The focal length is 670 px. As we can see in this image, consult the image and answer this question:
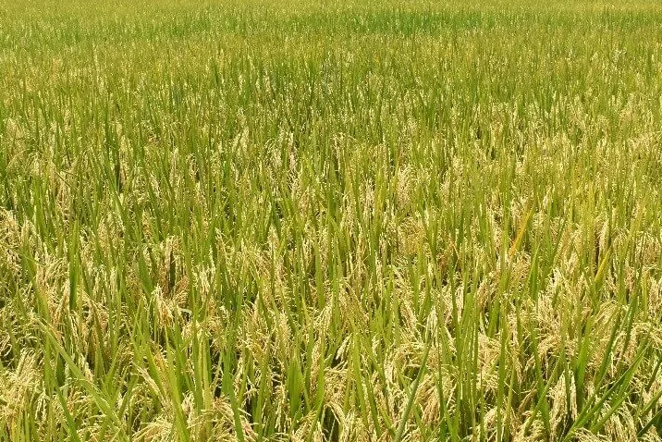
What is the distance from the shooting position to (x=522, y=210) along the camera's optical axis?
2.01m

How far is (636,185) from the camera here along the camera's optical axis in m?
2.14

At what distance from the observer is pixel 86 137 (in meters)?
2.84

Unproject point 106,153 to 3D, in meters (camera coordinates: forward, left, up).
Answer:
(2.60, 0.88, 0.27)

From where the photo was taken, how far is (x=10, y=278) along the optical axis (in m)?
1.78

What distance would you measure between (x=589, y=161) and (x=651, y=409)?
1385mm

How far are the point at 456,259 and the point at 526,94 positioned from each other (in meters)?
2.15

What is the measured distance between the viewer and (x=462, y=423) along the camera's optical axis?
1.18 meters

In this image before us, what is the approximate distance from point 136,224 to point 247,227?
30 centimetres

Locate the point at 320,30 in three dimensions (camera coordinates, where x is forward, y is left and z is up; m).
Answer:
(6.73, 0.11, 1.96)

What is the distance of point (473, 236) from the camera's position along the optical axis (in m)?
1.78

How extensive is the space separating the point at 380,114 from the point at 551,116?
0.82 meters

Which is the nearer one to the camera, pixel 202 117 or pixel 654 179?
pixel 654 179

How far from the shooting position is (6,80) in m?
4.09

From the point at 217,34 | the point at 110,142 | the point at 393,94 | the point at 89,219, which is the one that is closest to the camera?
the point at 89,219

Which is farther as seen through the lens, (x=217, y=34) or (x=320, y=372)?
(x=217, y=34)

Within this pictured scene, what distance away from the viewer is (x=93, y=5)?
12.9m

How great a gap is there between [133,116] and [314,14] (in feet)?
21.2

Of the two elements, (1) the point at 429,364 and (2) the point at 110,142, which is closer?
(1) the point at 429,364

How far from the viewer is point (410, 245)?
185 centimetres

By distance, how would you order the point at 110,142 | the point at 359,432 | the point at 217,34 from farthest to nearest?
the point at 217,34 → the point at 110,142 → the point at 359,432

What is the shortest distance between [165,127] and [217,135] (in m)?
0.24

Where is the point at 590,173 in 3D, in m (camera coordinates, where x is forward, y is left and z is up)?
(2.34, -0.91, 0.17)
